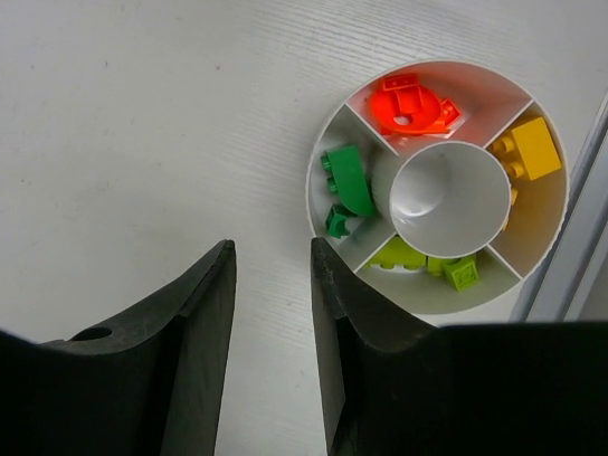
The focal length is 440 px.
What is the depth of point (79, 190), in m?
0.356
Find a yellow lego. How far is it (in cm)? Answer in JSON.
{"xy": [525, 149], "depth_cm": 24.7}
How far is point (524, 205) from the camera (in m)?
0.282
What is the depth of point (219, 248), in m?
0.131
